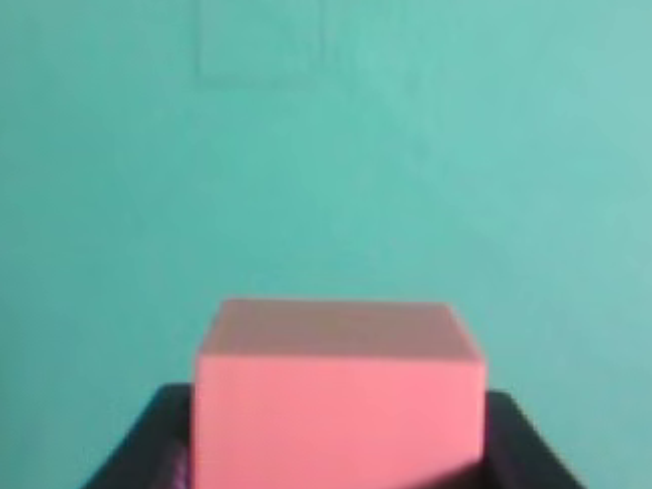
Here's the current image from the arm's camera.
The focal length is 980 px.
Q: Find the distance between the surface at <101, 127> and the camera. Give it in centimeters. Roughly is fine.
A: approximately 23 centimeters
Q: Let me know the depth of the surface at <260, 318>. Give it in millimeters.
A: approximately 120 millimeters
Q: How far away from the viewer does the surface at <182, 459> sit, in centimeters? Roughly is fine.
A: approximately 10 centimeters
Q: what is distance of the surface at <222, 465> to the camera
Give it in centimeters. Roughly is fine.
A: approximately 10 centimeters
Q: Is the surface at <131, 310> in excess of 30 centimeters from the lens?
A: no
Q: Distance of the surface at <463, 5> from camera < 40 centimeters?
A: yes
